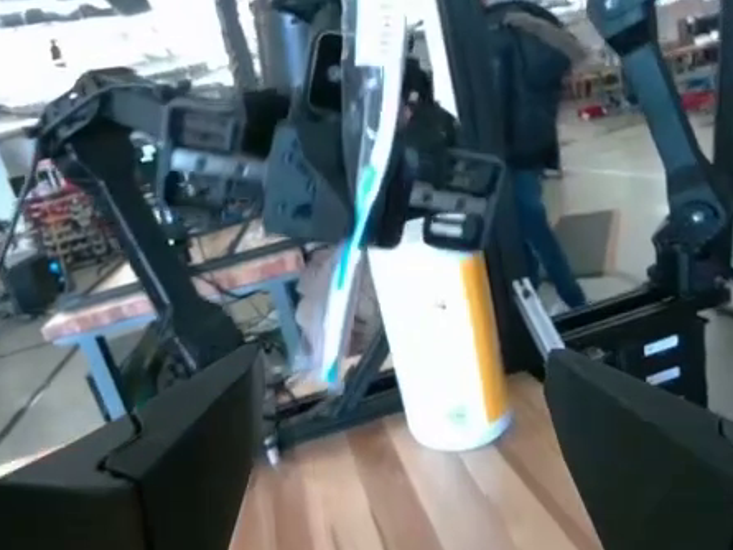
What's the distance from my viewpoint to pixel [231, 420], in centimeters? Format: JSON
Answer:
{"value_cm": 8.5}
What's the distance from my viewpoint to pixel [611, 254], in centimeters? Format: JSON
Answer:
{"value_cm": 314.4}
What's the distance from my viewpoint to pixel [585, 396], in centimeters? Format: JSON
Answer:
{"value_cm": 9.0}
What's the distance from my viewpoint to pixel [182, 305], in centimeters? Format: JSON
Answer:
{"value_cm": 54.7}
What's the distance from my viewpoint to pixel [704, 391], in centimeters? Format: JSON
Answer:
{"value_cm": 65.8}
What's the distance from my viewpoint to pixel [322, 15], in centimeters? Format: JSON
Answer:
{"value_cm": 31.5}
